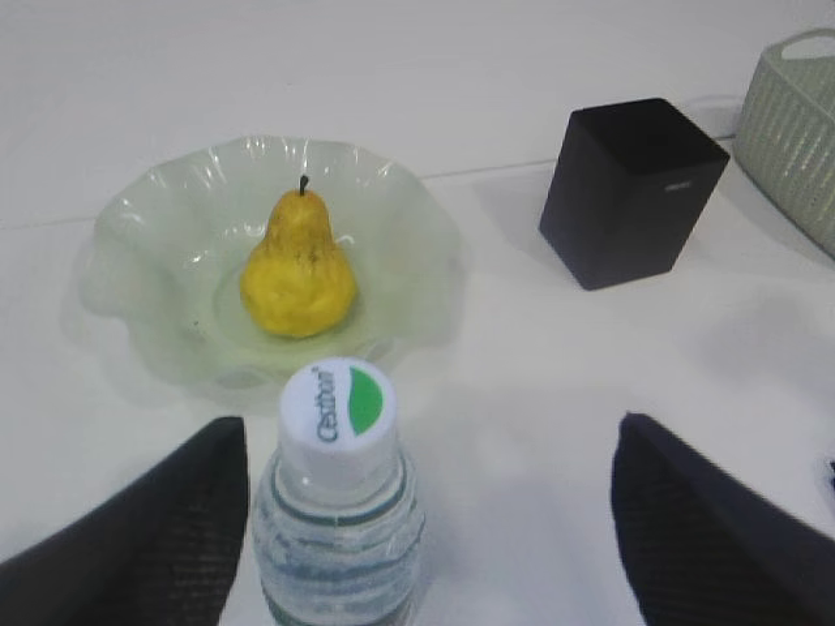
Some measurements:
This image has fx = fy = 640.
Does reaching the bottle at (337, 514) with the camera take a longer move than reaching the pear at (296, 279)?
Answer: no
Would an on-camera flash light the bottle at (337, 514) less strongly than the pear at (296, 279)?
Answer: no
